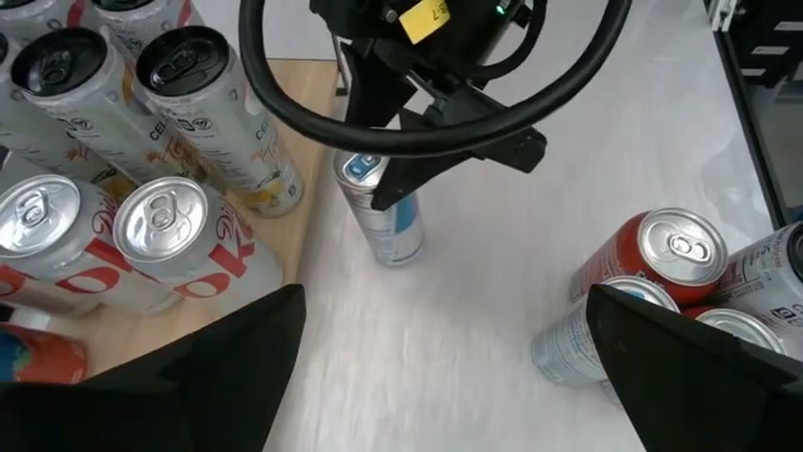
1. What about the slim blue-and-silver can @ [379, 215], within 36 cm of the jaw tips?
Yes.
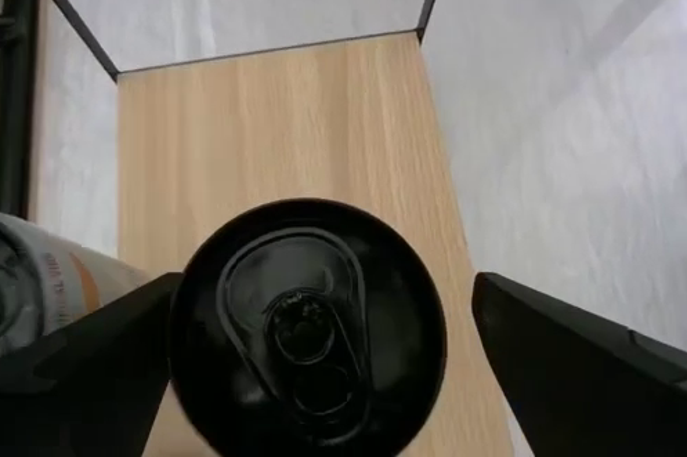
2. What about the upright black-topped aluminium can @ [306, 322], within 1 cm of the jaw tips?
No.
